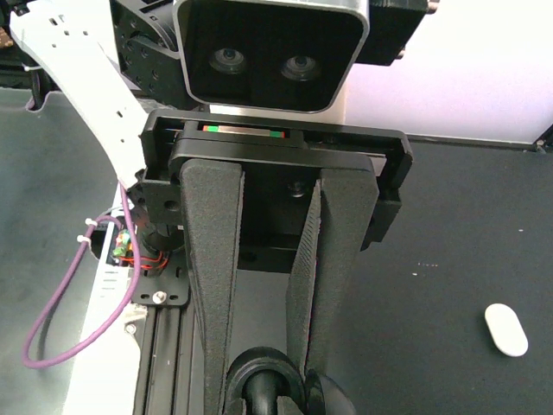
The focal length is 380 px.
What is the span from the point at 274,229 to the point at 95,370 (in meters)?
0.366

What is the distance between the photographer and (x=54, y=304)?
431 millimetres

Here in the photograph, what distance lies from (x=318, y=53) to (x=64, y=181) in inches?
21.78

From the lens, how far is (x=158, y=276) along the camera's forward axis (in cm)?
46.9

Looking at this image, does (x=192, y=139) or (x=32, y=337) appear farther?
(x=32, y=337)

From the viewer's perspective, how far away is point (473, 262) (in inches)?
22.94

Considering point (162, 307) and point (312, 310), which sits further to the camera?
point (162, 307)

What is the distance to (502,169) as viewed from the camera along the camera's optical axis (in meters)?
0.723

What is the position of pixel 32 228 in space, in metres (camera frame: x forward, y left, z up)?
(0.482, 0.330, -0.029)

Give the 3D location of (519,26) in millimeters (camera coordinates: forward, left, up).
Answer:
(630, -394, 294)

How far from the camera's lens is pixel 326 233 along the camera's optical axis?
11.8 cm

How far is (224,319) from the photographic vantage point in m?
0.117

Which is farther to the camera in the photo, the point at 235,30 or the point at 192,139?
the point at 192,139

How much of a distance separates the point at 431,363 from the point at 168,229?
1.205 feet

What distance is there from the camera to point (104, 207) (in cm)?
52.0

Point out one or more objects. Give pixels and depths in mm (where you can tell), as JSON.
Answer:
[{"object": "purple cable", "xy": [52, 302]}, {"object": "metal rail", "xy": [162, 346], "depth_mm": 427}, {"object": "black ring", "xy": [263, 367]}]

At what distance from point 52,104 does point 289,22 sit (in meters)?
0.681

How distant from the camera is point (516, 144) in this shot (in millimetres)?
808
